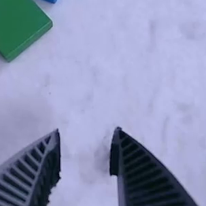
Along the camera's viewing axis, the green square located at (10, 21) is 17.7 cm out.
The picture puts the surface at (39, 136) at a depth of 17.5 cm.
The distance separating the surface at (39, 136) and the green square located at (10, 21) is roughly 7.0 cm.
The scene depth at the surface at (124, 12) is 19.2 cm.
The surface at (178, 51) appears at a camera distance of 19.1 cm.
Along the camera's viewing axis, the surface at (196, 44) is 19.2 cm out.
